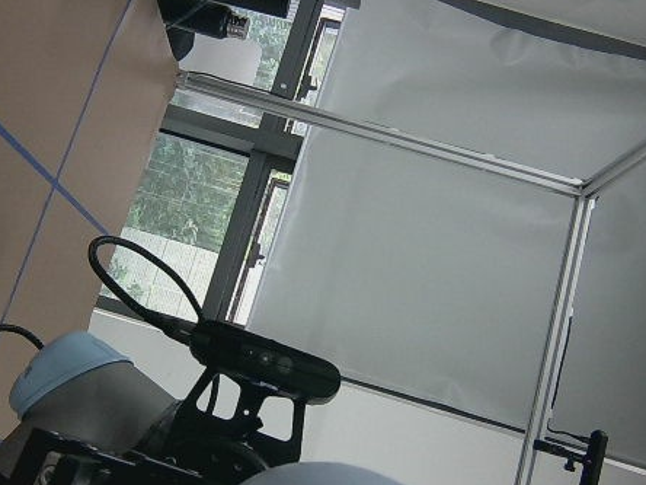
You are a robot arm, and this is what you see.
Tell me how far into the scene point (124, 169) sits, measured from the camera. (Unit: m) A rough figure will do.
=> 1.3
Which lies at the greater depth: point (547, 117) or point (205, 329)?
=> point (547, 117)
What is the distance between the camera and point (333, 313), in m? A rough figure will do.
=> 2.6
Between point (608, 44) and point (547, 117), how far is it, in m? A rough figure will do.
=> 0.4
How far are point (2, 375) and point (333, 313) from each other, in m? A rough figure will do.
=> 1.7
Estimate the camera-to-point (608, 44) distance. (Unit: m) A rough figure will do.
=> 3.0
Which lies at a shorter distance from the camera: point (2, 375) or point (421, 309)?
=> point (2, 375)
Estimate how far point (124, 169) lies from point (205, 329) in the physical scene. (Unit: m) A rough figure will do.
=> 0.9
